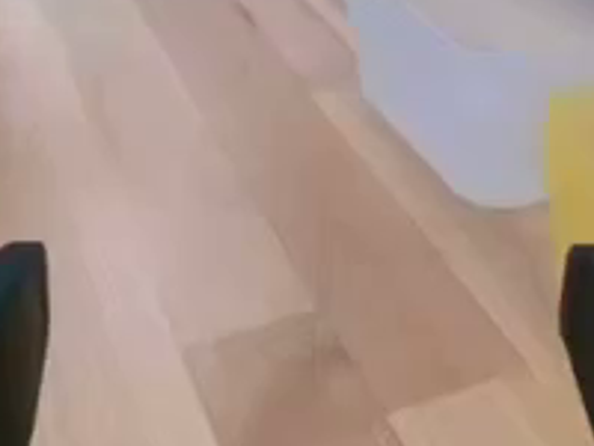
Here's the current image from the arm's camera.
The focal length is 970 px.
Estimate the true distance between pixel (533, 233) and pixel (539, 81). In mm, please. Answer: 62 millimeters or so.
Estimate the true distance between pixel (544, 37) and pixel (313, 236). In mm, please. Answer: 186 millimeters or so.
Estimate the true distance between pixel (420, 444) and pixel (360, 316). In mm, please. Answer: 54 millimeters or so.
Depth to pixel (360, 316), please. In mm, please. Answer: Around 323 millimeters.
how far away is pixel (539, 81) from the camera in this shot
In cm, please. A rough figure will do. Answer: Close to 32 centimeters.
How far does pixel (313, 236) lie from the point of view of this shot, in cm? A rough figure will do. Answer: It's about 36 centimeters away.
